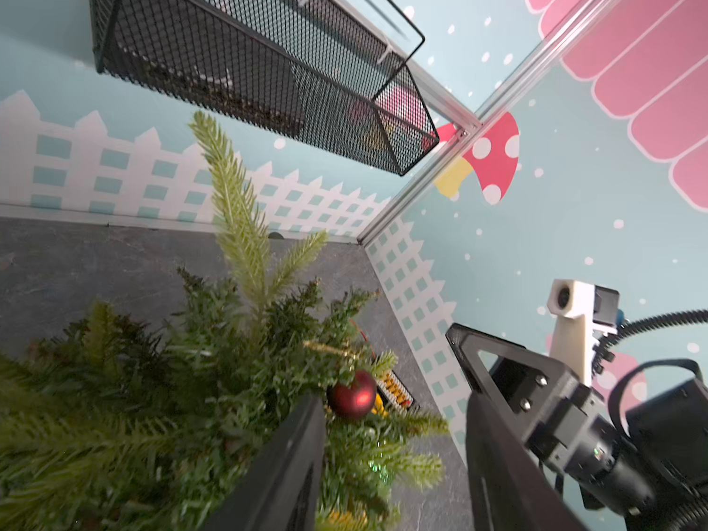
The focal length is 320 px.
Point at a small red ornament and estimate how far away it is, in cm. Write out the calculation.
Position in the image: (352, 401)
Edges: (333, 411), (375, 383)
Apparent size = √((375 − 333)² + (411 − 383)²) = 50 px
Physical size ≈ 2.5 cm
Depth = focal length × physical size / apparent size = 320 × 2.5 / 50 = 16.0 cm
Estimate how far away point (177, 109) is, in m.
0.42
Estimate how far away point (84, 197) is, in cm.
45.7
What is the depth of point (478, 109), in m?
0.71
